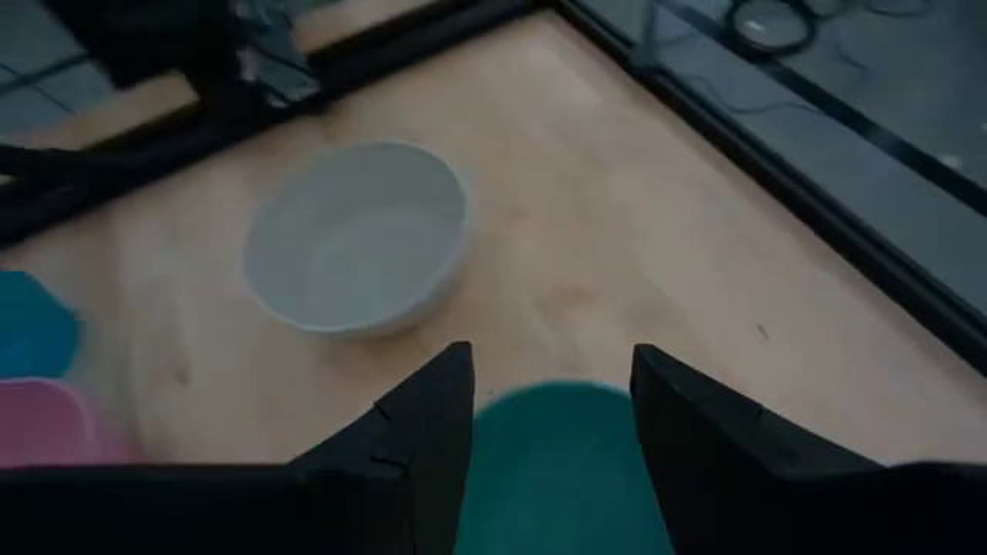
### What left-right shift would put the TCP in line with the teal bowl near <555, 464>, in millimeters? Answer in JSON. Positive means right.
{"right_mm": 25}

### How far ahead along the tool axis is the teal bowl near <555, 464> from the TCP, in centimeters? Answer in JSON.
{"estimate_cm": 15.2}

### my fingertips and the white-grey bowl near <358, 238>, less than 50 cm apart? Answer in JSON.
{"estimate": true}

